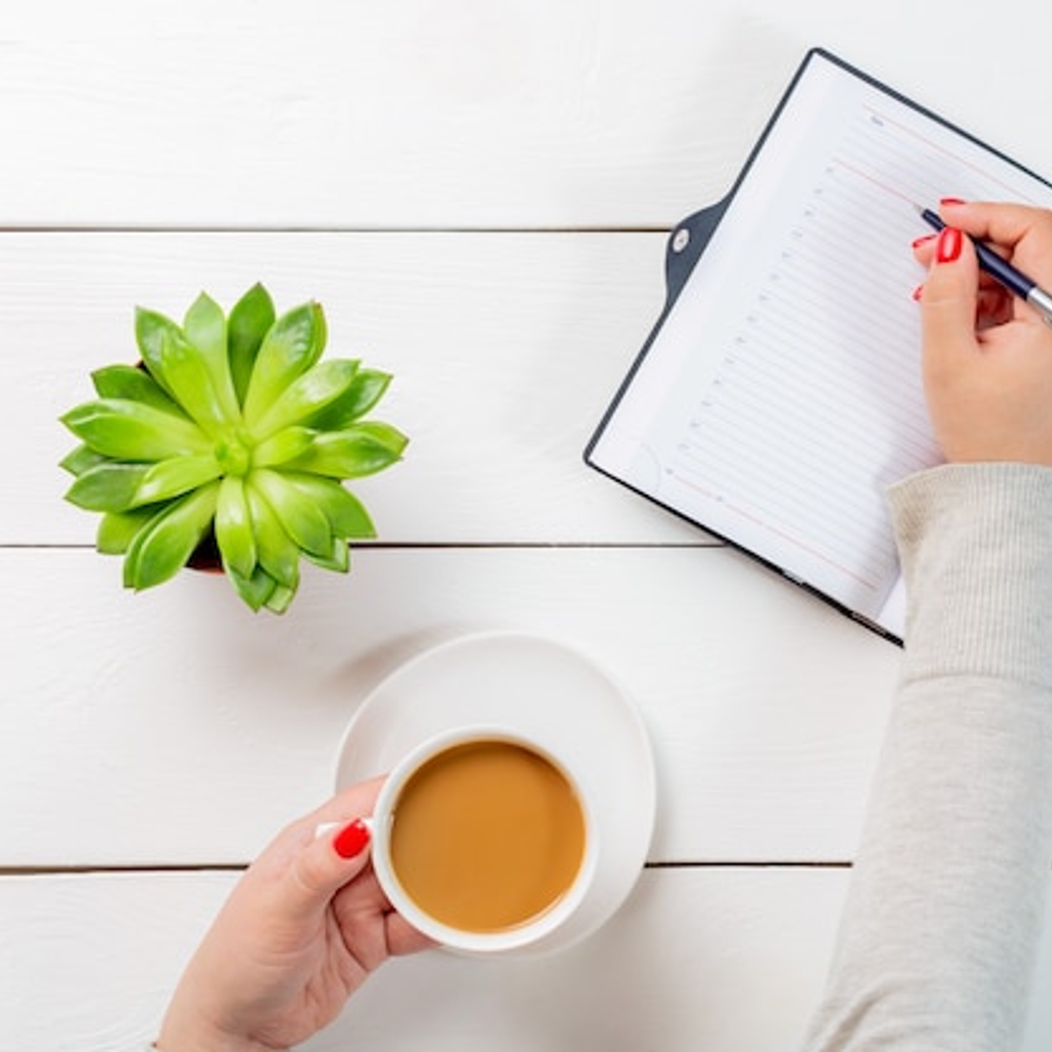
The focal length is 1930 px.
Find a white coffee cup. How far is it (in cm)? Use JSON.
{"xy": [483, 841], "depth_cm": 82.3}
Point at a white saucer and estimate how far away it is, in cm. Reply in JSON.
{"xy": [538, 715], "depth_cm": 86.8}
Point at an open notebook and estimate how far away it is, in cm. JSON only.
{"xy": [851, 414], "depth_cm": 89.0}
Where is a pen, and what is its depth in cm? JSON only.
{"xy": [1045, 303], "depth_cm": 84.3}
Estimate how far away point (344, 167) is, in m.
0.91
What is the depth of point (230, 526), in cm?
78.2
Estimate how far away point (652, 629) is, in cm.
89.8
